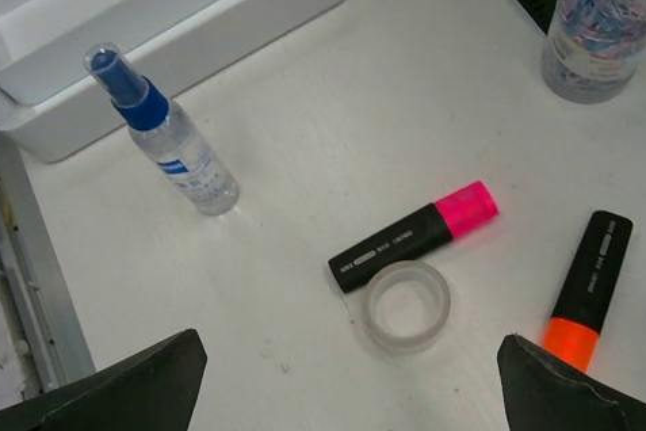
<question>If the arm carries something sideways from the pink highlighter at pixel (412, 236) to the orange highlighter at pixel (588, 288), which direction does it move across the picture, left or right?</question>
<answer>right</answer>
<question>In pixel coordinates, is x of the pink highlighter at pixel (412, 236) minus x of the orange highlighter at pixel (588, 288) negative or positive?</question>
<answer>negative</answer>
